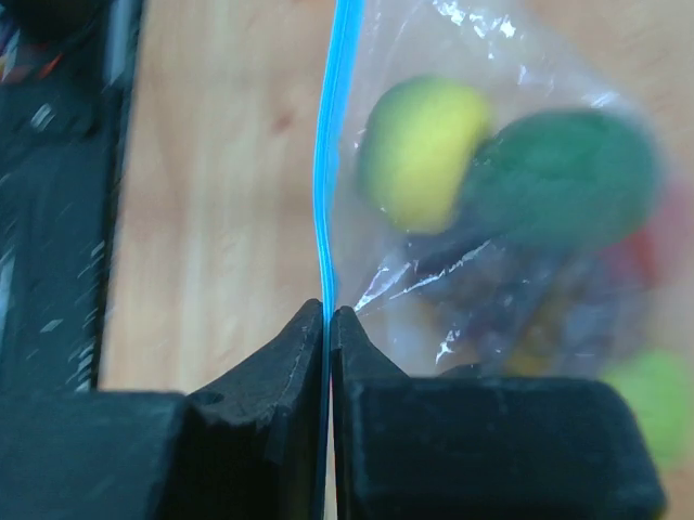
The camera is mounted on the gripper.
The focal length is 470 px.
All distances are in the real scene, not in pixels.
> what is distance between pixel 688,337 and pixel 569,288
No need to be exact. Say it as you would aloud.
eight centimetres
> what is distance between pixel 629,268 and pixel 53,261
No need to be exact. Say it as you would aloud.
thirty-nine centimetres
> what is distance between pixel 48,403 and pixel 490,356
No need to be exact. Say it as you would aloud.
twenty-nine centimetres
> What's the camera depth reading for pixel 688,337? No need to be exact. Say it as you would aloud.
twenty-nine centimetres
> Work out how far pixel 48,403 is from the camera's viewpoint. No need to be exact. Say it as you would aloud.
three centimetres
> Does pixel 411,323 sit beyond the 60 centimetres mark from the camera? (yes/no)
no
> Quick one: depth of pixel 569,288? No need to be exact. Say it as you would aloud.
thirty centimetres
